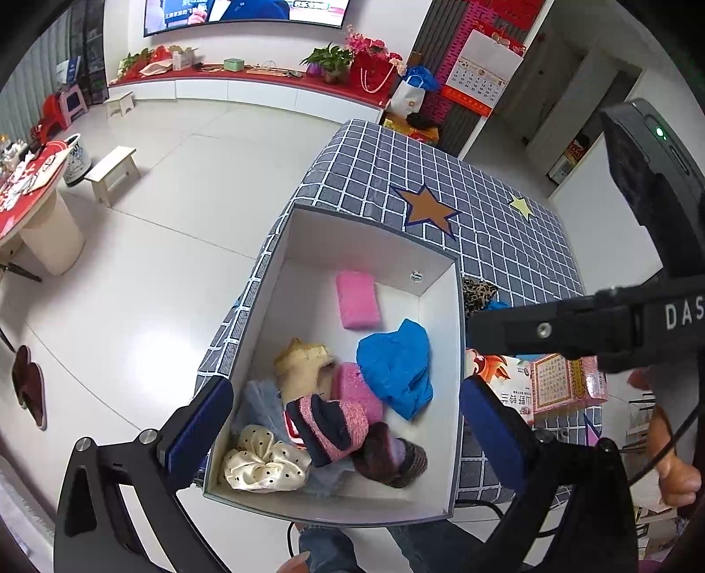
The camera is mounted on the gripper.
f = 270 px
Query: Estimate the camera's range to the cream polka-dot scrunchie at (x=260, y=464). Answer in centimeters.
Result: 16.8 cm
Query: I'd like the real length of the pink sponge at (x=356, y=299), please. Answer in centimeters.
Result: 7.2 cm
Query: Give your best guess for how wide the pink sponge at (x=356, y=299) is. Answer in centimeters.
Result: 4.6 cm
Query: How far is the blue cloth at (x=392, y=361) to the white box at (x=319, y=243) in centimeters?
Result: 16.1 cm
